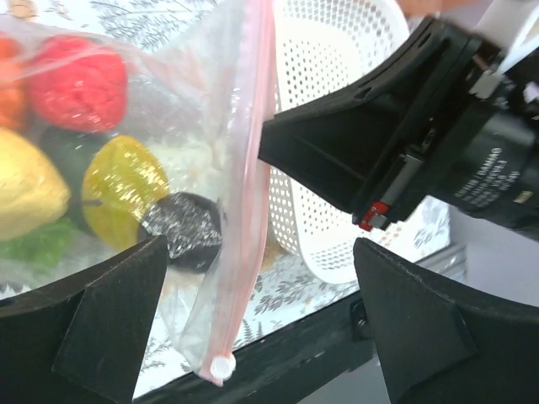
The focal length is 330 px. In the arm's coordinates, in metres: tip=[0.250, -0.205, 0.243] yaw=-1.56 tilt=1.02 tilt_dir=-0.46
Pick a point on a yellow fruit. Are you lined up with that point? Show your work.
Yellow fruit: pixel (124, 178)
Going straight down, the gripper lands at: (193, 232)
Offset right in the image ≈ -0.029 m
Offset up in the image ≈ 0.035 m
Image right, in the arm's axes = (cos(yaw), sin(yaw)) = (cos(-1.56), sin(-1.56)) = (0.011, -1.000)
Image up, in the arm's axes = (-sin(yaw), cos(yaw)) = (1.000, 0.011)
Move = offset right · image right + offset up · image up = -0.029 · (0.011, -1.000) + 0.035 · (1.000, 0.011) = (0.035, 0.029) m
Goal = tip + move = (0.250, -0.205) + (0.035, 0.029) = (0.285, -0.176) m
Distance to move = √(0.035² + 0.029²) = 0.045 m
Lined up (within 0.02 m)? 0.045 ≥ 0.02, so no
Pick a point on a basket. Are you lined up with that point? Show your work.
Basket: pixel (332, 41)
Going straight down, the gripper lands at: (193, 232)
Offset right in the image ≈ 0.278 m
Offset up in the image ≈ 0.250 m
Image right, in the arm's axes = (cos(yaw), sin(yaw)) = (cos(-1.56), sin(-1.56)) = (0.011, -1.000)
Image up, in the arm's axes = (-sin(yaw), cos(yaw)) = (1.000, 0.011)
Move = offset right · image right + offset up · image up = 0.278 · (0.011, -1.000) + 0.250 · (1.000, 0.011) = (0.253, -0.275) m
Goal = tip + move = (0.250, -0.205) + (0.253, -0.275) = (0.503, -0.480) m
Distance to move = √(0.253² + (-0.275)²) = 0.374 m
Lined up (within 0.02 m)? 0.374 ≥ 0.02, so no
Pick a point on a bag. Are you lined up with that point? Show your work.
Bag: pixel (130, 145)
Going straight down, the gripper lands at: (193, 232)
Offset right in the image ≈ -0.022 m
Offset up in the image ≈ 0.060 m
Image right, in the arm's axes = (cos(yaw), sin(yaw)) = (cos(-1.56), sin(-1.56)) = (0.011, -1.000)
Image up, in the arm's axes = (-sin(yaw), cos(yaw)) = (1.000, 0.011)
Move = offset right · image right + offset up · image up = -0.022 · (0.011, -1.000) + 0.060 · (1.000, 0.011) = (0.060, 0.023) m
Goal = tip + move = (0.250, -0.205) + (0.060, 0.023) = (0.310, -0.182) m
Distance to move = √(0.060² + 0.023²) = 0.064 m
Lined up (within 0.02 m)? 0.064 ≥ 0.02, so no
